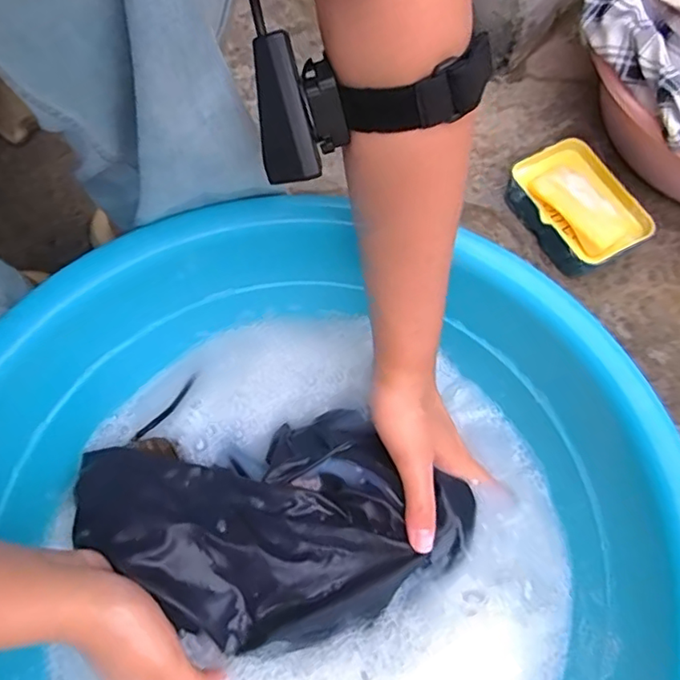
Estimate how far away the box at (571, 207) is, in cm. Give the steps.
Edge pixels: (532, 154), (613, 258)
Physical size ~ 13.4 cm
Apparent size = sqrt((613 - 532)**2 + (258 - 154)**2) = 132 px
Focal length ~ 580 px
Depth = focal length * physical size / apparent size = 580 * 13.4 / 132 = 58.9 cm
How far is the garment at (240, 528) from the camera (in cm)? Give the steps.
Edge pixels: (76, 548), (466, 482)
Physical size ~ 26.9 cm
Apparent size = sqrt((466 - 76)**2 + (548 - 482)**2) = 396 px
Depth = focal length * physical size / apparent size = 580 * 26.9 / 396 = 39.4 cm
